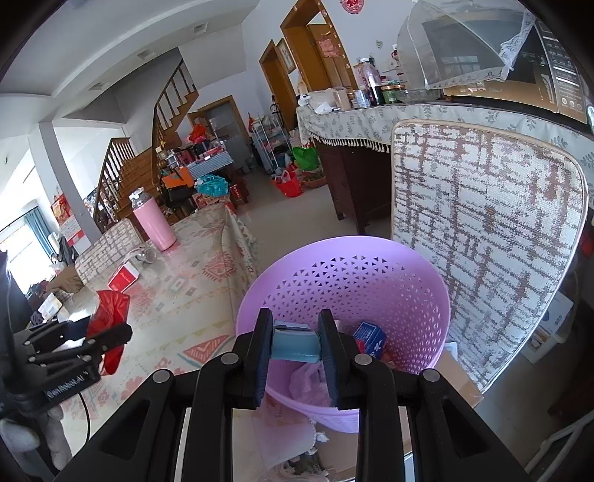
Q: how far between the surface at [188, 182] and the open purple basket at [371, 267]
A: It comes to 2905 millimetres.
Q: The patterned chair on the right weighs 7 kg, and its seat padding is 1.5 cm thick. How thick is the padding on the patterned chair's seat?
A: 1.5 cm
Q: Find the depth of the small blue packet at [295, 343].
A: 107 millimetres.
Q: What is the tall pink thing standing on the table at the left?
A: A bottle with a light-coloured lid
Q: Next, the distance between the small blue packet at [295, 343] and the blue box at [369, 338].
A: Roughly 256 millimetres in a straight line.
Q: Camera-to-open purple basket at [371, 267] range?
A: Close to 294 millimetres.
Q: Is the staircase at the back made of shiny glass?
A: No, it looks like brown wood.
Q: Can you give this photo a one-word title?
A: Tidying
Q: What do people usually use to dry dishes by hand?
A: A tea towel
